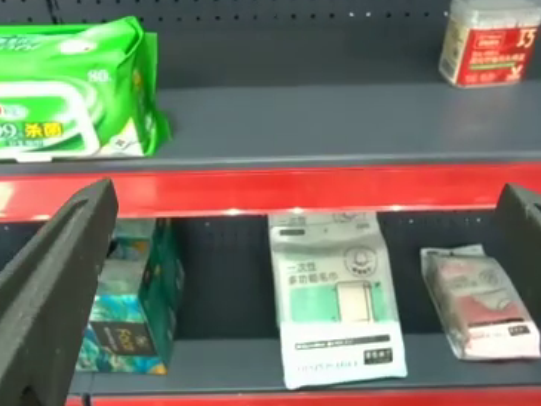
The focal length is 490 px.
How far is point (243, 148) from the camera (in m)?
0.418
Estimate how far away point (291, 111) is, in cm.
46.9
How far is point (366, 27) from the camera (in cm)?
62.7
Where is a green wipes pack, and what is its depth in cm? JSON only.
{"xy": [25, 94], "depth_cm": 35.8}
